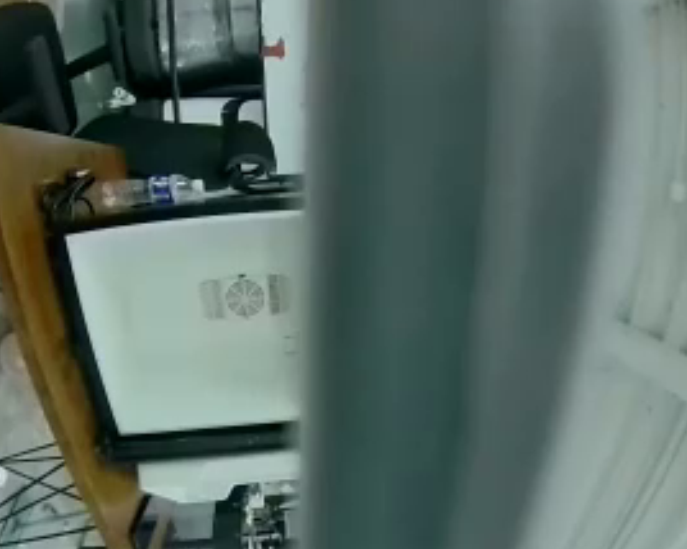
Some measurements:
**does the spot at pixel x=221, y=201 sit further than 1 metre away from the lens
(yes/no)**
no

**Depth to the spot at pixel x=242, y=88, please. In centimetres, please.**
225.7 centimetres

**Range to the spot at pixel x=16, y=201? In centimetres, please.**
46.4 centimetres

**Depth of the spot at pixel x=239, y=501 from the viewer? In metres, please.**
1.744 metres

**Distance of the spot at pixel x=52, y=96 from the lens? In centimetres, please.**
78.1 centimetres

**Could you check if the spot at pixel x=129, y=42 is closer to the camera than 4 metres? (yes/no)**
yes

